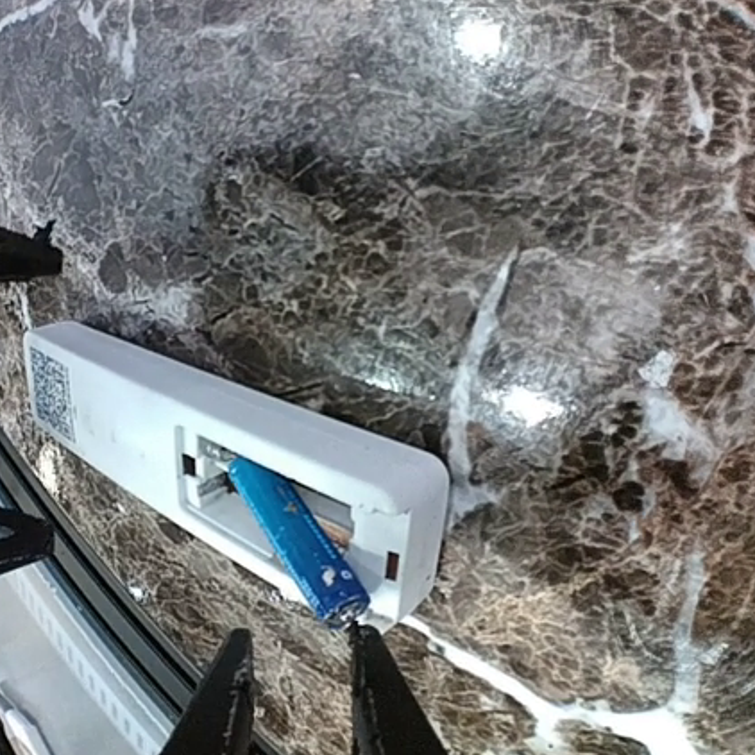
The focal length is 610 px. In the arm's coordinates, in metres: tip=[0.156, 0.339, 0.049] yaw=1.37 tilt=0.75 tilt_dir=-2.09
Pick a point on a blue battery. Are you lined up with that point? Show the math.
Blue battery: at (322, 573)
Going straight down, the gripper lands at: (375, 596)
Error right in the image ≈ -0.007 m
Error up in the image ≈ 0.006 m
Image right, in the arm's axes = (cos(yaw), sin(yaw)) = (cos(1.37), sin(1.37)) = (0.199, 0.980)
Image up, in the arm's axes = (-sin(yaw), cos(yaw)) = (-0.980, 0.199)
Move = error right × image right + error up × image up = -0.007 × (0.199, 0.980) + 0.006 × (-0.980, 0.199) = (-0.007, -0.006) m
Goal = tip + move = (0.156, 0.339) + (-0.007, -0.006) = (0.149, 0.333) m
Length of the move = √((-0.007)² + (-0.006)²) = 0.009 m
Lined up (within 0.02 m)? 0.009 < 0.02, so yes
